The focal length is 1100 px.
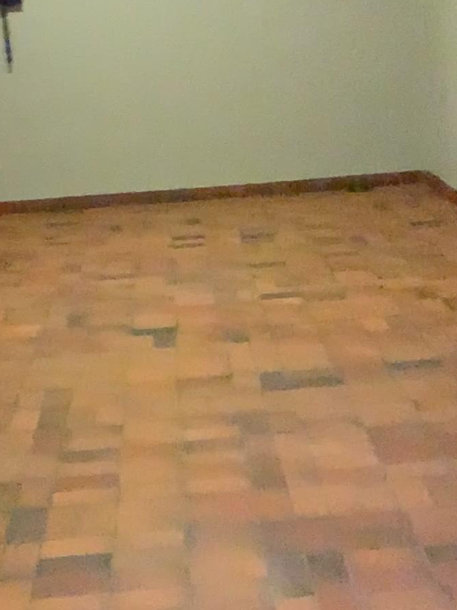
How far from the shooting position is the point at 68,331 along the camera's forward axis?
191 inches

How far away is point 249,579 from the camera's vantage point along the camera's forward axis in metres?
2.77

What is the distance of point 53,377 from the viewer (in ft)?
14.1

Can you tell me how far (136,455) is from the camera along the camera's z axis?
3.54 m

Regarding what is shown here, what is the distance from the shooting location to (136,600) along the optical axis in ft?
8.89

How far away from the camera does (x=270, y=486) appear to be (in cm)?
327

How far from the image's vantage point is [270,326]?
15.6ft

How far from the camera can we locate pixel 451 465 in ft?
10.9
